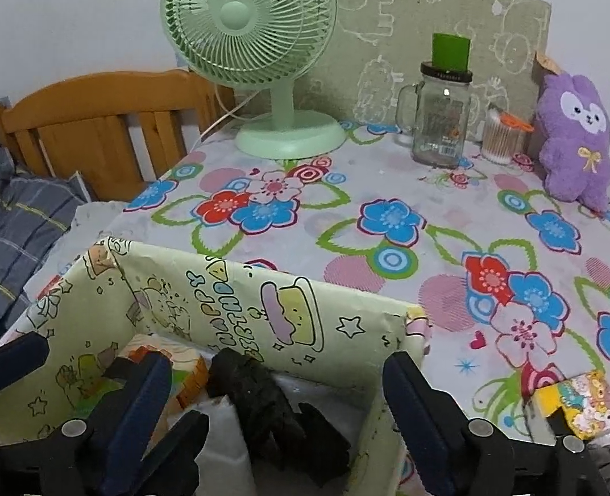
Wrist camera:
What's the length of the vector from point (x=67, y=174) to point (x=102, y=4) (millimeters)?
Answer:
Close to 543 millimeters.
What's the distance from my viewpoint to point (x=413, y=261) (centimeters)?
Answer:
It's 32.1 centimeters away.
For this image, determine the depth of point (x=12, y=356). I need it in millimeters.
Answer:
The depth is 110 millimeters.
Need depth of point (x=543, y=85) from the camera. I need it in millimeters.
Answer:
It's roughly 431 millimeters from the lens.
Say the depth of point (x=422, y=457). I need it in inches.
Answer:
I'd say 3.0 inches.
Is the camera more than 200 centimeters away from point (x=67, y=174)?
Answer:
No.
